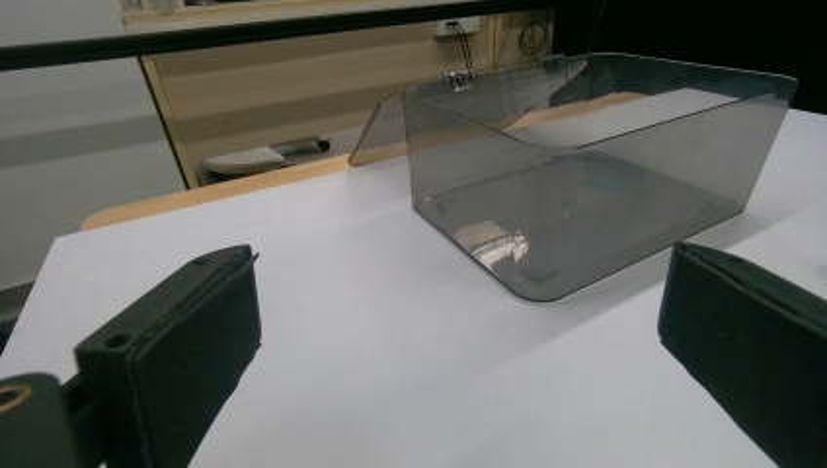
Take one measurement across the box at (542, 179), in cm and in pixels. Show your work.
Actual size ≈ 25.3 cm
Edges: (411, 192), (764, 157)
Apparent size = √((764 - 411)² + (192 - 157)²) = 355 px
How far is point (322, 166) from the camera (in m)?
0.504
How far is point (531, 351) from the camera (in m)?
0.221
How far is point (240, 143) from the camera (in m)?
1.362
